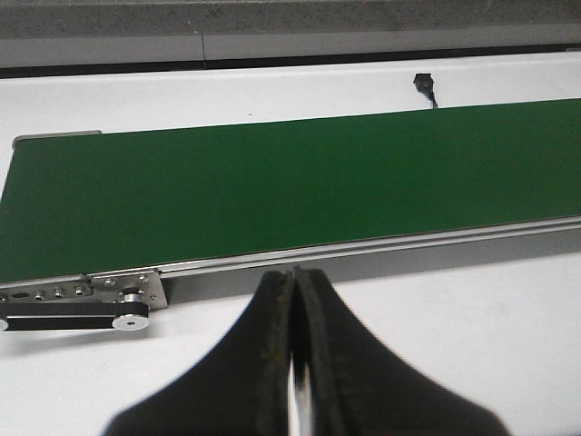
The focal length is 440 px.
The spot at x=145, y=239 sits 14 inches from the camera.
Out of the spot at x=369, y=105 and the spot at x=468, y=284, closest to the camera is the spot at x=468, y=284.
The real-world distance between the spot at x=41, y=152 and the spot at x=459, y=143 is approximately 16 inches.
